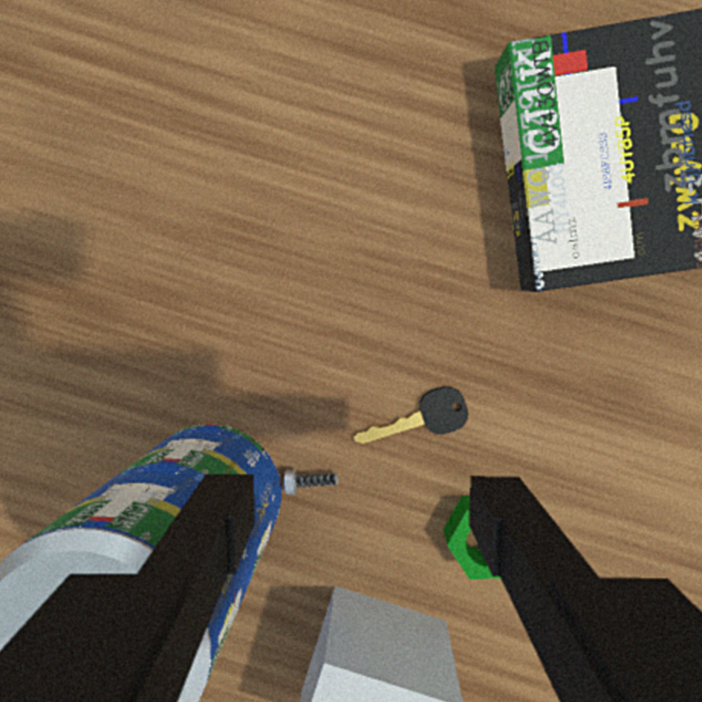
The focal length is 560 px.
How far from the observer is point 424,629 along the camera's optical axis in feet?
0.853

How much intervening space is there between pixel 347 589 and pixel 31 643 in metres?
0.205

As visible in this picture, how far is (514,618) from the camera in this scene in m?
0.271

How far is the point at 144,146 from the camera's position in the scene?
253 millimetres

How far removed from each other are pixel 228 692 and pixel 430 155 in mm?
276

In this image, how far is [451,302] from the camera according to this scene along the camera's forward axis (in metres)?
0.254

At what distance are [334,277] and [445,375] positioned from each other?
0.223 ft

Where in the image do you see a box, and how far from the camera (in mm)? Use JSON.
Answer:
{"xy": [627, 149], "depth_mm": 217}

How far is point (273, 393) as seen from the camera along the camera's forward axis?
0.263m

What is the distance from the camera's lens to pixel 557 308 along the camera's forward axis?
0.828 feet

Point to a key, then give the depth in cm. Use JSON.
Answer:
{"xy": [429, 415], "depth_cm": 25.7}

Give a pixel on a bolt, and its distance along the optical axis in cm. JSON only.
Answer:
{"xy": [306, 481], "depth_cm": 25.9}

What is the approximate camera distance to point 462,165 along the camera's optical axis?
0.247 m

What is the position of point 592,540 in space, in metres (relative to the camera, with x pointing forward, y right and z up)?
(0.264, 0.113, -0.088)

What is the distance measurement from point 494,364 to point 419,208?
3.08 inches

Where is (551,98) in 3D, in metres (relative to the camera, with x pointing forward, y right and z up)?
(0.216, 0.078, 0.098)

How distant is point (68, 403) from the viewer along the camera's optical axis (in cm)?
26.9

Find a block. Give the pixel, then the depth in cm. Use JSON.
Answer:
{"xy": [380, 670], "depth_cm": 22.3}
